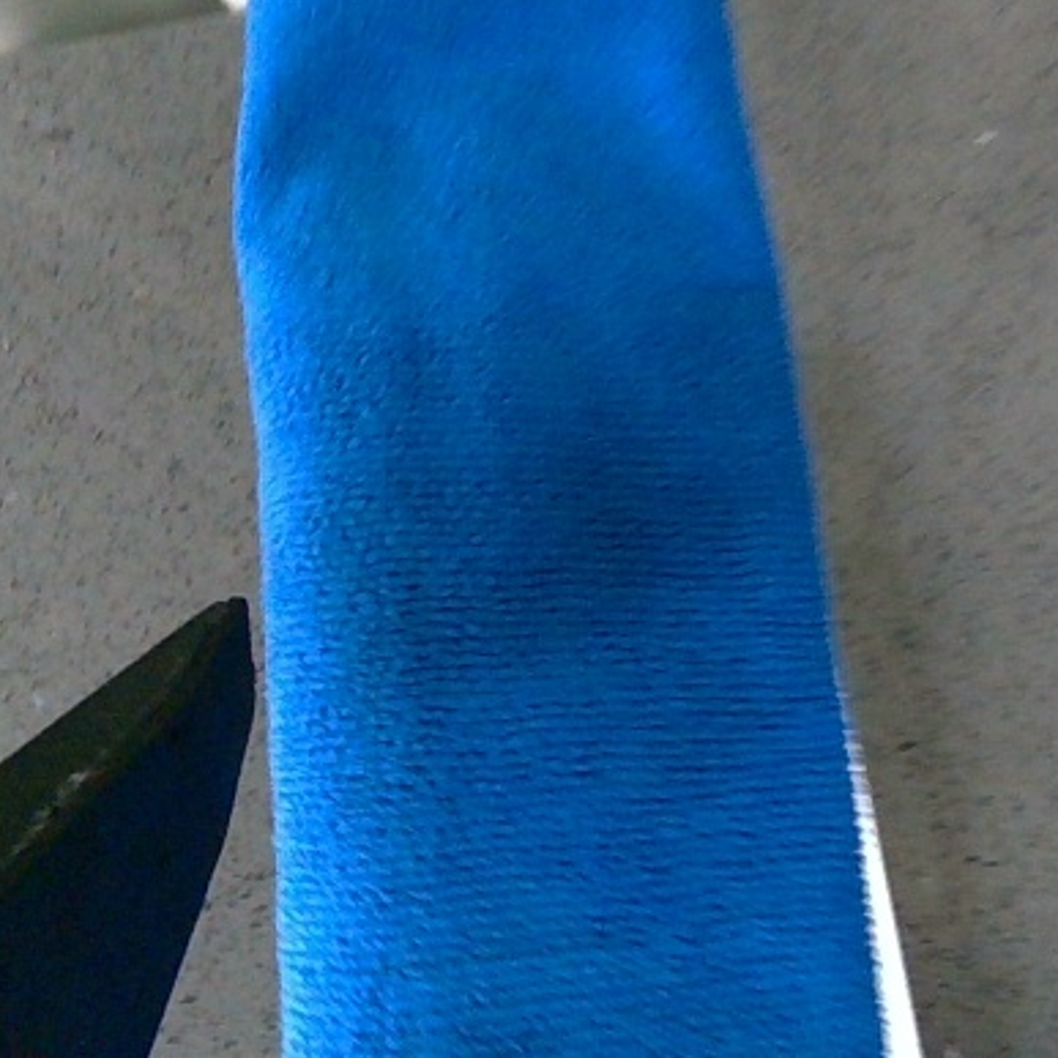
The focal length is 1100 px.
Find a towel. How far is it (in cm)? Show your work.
Location: (537, 515)
Endpoints: (262, 509), (813, 477)
Size in the image = √((813 − 262)² + (509 − 477)²) = 552 px
True size ≈ 9.0 cm
Depth = focal length × true size ÷ size in the image = 1100 × 9.0 ÷ 552 = 17.9 cm
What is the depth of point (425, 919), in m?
0.15
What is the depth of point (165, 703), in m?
0.08
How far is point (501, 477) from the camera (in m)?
0.17
